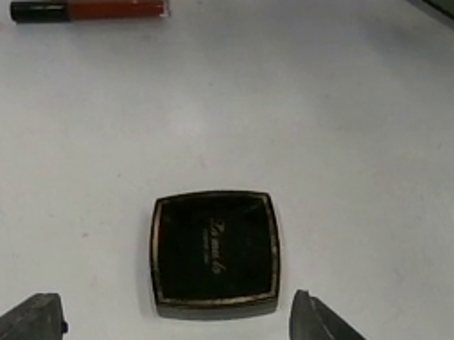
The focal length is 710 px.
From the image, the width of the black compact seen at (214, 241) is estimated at 65 millimeters.
